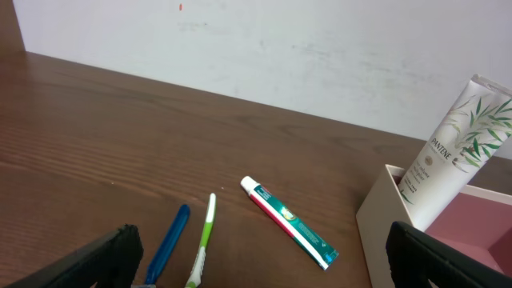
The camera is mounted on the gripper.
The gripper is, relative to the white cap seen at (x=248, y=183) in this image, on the right.
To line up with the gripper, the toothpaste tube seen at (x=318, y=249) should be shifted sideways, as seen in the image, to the left.
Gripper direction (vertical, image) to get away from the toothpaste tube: up.
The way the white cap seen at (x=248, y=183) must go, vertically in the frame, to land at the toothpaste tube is down.
